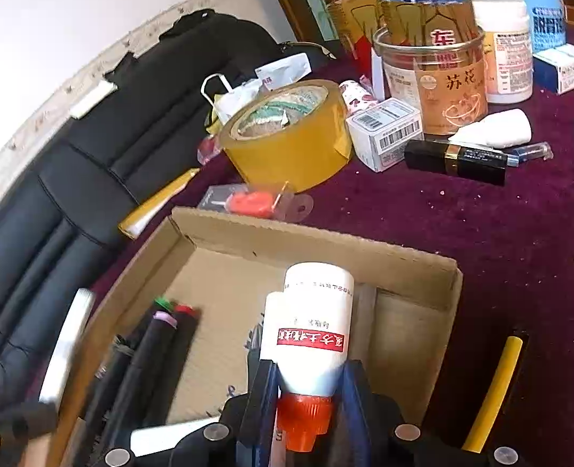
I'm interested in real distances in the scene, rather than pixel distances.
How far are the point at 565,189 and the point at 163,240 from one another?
0.292 meters

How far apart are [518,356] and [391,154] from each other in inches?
6.37

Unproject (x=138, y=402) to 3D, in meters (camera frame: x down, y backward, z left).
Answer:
(0.089, -0.150, 0.084)

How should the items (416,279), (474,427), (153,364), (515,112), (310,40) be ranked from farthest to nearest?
(310,40) > (515,112) > (153,364) > (416,279) > (474,427)

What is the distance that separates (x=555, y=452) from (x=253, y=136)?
11.36 inches

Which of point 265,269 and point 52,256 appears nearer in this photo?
point 265,269

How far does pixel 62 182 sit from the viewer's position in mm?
859

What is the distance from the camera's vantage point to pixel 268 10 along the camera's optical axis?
1441 mm

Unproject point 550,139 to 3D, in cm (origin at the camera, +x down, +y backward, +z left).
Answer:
(-8.6, -19.2, -20.6)

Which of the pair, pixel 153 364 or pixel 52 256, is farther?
pixel 52 256

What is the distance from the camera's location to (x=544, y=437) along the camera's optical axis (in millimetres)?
87

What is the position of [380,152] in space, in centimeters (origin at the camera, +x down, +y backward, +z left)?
(-6.0, -22.3, -6.5)

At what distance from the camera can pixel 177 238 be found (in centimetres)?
24.7

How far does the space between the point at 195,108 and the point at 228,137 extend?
0.945 meters

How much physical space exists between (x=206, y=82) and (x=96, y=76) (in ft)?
2.000

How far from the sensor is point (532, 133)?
20.3 cm

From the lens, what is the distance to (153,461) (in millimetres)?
62

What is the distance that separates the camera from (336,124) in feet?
0.779

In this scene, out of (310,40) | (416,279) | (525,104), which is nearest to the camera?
(416,279)

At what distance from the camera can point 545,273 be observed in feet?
0.444

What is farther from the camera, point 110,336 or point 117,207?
point 117,207

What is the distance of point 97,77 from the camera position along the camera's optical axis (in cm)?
103.4

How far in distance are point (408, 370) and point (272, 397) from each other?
0.075m
